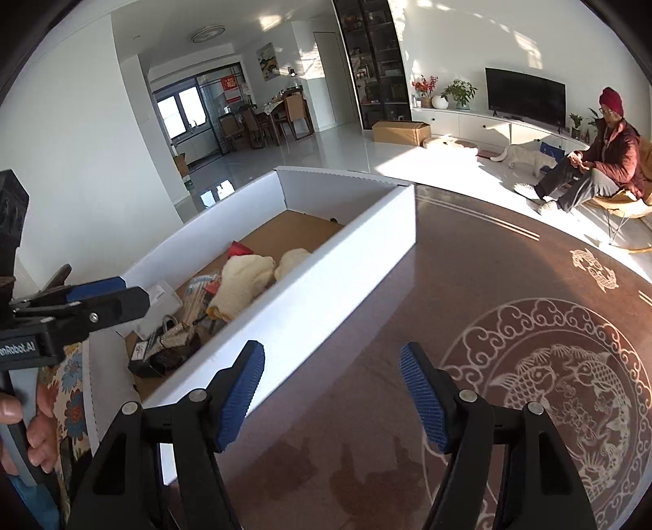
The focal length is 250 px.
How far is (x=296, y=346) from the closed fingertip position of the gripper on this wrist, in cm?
13.0

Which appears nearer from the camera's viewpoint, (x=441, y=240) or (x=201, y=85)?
(x=441, y=240)

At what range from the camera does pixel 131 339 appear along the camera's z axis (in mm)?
335

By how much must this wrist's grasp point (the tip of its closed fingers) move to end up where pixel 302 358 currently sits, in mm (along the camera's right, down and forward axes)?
(-32, 50, 136)

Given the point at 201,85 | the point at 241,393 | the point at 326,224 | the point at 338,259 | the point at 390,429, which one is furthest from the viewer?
the point at 201,85

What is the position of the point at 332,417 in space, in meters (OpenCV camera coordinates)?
(0.002, 0.136, 0.222)

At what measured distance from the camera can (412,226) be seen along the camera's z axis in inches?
14.25

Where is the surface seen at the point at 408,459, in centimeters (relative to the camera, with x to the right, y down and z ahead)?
(7.0, 16.1, 17.5)

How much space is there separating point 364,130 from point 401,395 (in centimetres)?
397.4

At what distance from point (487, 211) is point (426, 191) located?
14.7 cm

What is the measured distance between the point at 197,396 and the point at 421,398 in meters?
0.077

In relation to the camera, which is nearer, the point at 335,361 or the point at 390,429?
the point at 390,429

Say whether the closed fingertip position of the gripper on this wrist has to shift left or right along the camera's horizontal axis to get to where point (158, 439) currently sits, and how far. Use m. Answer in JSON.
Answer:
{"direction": "left", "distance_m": 0.056}

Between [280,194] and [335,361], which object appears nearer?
[335,361]

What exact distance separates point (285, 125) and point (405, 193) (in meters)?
4.722

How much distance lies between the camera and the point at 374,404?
8.79 inches

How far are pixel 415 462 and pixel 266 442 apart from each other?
147 mm

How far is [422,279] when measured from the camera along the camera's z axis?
12.88 inches

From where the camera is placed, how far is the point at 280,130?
409.9cm

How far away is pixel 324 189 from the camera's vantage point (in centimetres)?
42.7

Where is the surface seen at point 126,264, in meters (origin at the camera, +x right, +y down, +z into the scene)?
(-1.877, -0.137, 1.739)

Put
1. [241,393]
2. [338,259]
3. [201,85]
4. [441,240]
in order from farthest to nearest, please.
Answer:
[201,85] > [441,240] > [338,259] > [241,393]

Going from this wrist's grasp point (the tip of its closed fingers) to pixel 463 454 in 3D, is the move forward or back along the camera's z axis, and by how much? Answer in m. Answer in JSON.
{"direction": "back", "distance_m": 0.084}

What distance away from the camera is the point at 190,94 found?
3700 mm

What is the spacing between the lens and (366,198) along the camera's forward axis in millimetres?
371

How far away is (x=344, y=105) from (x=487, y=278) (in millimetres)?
4857

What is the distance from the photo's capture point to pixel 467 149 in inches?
83.97
